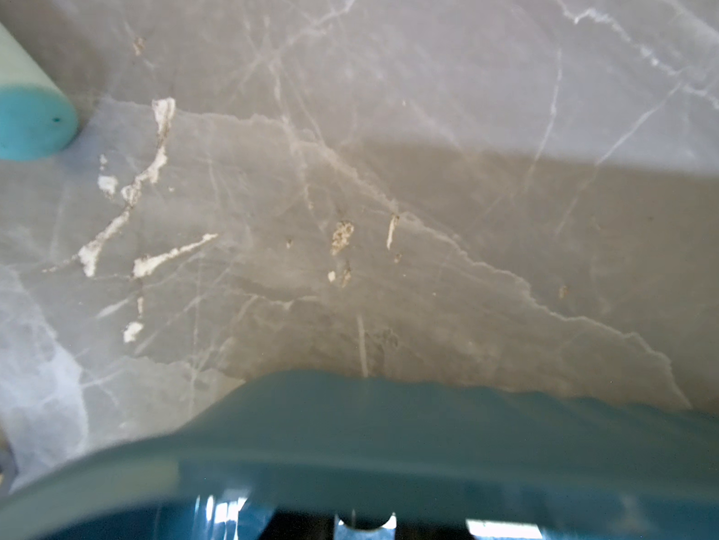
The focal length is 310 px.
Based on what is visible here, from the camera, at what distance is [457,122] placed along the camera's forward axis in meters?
0.095

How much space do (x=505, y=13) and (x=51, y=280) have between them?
166 millimetres

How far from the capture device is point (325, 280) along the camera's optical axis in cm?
9.7

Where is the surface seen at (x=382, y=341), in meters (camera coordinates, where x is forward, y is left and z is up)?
(0.098, -0.007, -0.021)

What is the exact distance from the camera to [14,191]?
98 millimetres

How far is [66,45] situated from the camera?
9.6 cm

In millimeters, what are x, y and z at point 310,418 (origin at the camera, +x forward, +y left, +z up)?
(85, 13, -38)

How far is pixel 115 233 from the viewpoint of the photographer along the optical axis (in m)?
0.098

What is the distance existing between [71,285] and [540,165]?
0.506ft

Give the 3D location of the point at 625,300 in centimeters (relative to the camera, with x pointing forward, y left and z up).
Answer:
(9.6, -8.4, -0.9)

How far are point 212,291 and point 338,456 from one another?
60 millimetres

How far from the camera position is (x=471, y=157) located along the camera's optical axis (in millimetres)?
95

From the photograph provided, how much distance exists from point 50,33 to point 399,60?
11.2 cm

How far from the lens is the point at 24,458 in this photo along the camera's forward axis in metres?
0.101

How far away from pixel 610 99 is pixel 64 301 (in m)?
0.184

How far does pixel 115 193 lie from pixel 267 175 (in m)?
0.050

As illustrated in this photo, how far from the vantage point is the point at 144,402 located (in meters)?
0.100

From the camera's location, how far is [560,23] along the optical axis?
9.4 cm
